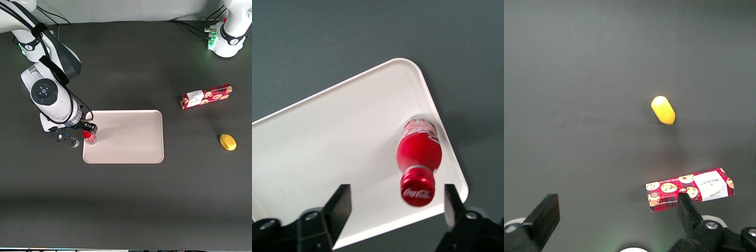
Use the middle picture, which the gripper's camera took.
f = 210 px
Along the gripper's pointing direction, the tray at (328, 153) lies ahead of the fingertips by 0.19 m.
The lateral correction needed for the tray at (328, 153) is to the left.
